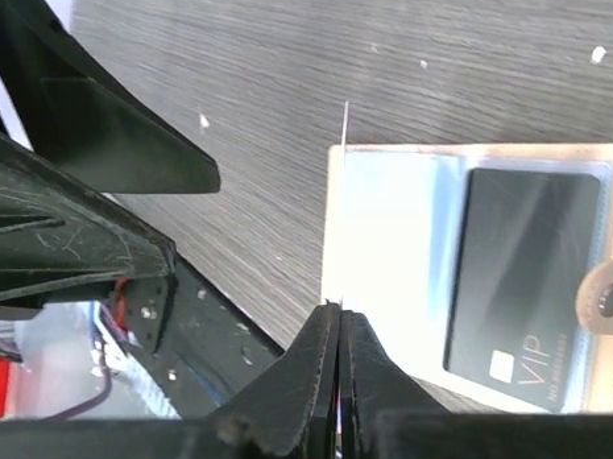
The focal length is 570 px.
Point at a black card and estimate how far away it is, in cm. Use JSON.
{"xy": [529, 219], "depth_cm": 21.4}
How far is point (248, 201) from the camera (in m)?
0.360
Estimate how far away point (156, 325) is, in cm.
44.0
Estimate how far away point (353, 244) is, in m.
0.281
